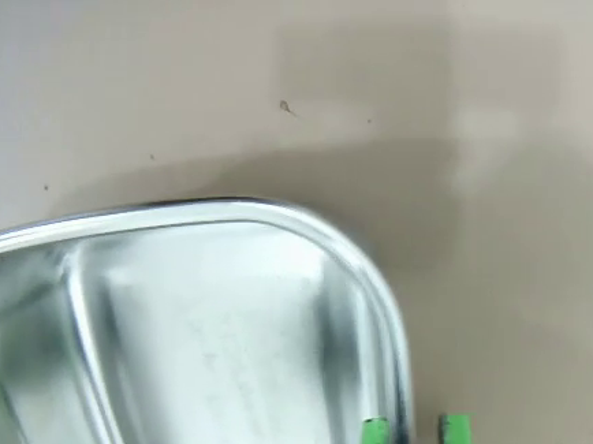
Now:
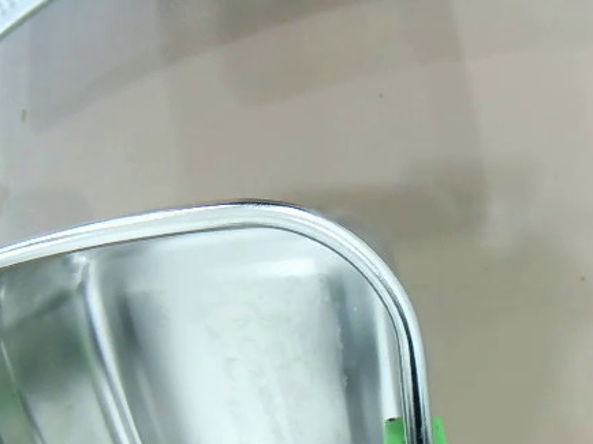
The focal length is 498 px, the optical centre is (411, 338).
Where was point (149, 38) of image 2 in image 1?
out of view
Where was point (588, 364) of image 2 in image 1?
out of view
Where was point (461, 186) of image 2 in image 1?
[504, 307]
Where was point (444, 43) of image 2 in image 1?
out of view
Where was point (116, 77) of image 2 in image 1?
out of view
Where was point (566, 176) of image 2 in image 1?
out of view
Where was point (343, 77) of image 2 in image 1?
[186, 73]
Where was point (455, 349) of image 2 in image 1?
out of view
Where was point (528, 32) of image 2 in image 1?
out of view
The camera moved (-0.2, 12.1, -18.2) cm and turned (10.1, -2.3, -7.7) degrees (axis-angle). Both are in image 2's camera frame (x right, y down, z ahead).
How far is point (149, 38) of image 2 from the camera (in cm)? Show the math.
In image 1: out of view, so can't triangulate
Depth by eye ~ 31.1 cm
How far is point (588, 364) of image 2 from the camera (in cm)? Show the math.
In image 1: out of view, so can't triangulate
Depth by eye ~ 34.1 cm
